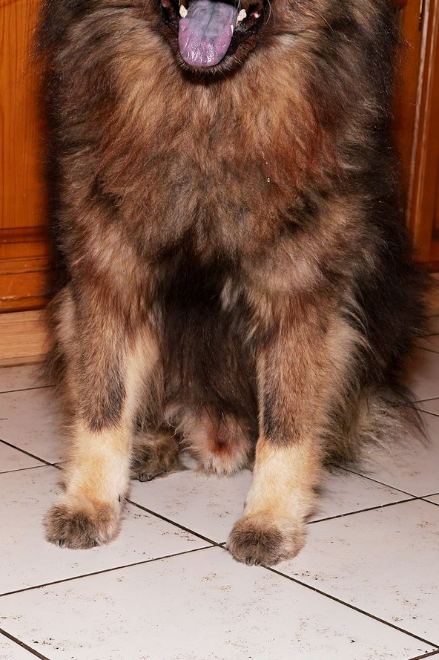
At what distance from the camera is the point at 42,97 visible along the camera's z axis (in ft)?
10.1

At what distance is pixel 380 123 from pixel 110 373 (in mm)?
646

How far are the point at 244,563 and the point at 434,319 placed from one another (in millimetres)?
2000

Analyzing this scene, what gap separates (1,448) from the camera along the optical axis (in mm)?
2687

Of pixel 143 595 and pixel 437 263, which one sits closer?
pixel 143 595

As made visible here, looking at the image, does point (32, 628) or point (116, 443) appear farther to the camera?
point (116, 443)

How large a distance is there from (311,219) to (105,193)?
1.14ft

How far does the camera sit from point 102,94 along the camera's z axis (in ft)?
7.28

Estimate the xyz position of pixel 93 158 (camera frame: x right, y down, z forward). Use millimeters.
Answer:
(-213, -289, 2233)

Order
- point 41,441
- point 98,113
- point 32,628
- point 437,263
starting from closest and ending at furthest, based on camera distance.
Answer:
1. point 32,628
2. point 98,113
3. point 41,441
4. point 437,263

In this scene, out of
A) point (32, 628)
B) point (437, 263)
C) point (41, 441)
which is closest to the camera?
point (32, 628)

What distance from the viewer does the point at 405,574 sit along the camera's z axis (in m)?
2.15

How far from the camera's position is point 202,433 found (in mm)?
2553

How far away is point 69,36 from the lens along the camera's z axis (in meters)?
2.24

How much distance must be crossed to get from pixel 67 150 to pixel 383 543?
880 mm

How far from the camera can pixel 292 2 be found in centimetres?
214

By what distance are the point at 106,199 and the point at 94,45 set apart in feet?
0.84

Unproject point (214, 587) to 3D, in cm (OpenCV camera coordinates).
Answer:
(-1, 41, 206)

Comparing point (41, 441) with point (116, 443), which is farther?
point (41, 441)

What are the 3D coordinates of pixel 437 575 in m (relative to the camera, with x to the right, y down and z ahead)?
(0.36, 0.41, 2.15)

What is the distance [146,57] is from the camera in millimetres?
2193

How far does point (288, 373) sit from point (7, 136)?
1195mm

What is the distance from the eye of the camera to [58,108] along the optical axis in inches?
91.1
